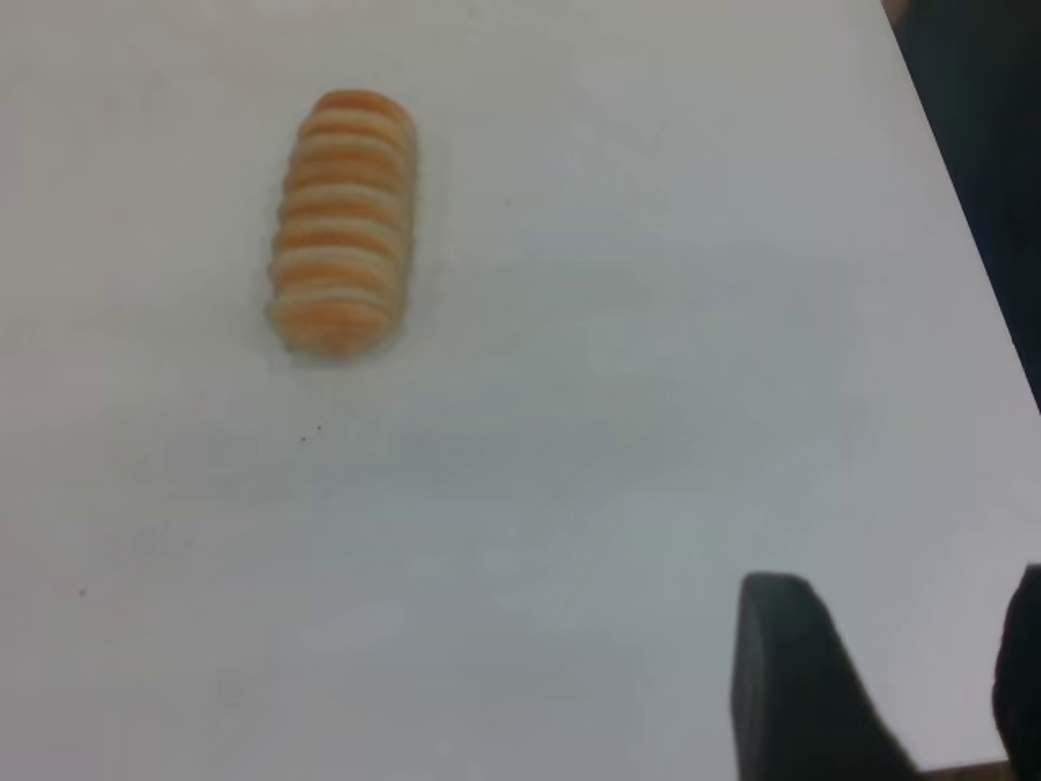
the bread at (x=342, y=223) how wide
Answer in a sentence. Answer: The estimated width of the bread at (x=342, y=223) is 6.5cm.
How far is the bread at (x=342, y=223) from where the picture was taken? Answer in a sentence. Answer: The distance from the camera to the bread at (x=342, y=223) is 46.3cm.
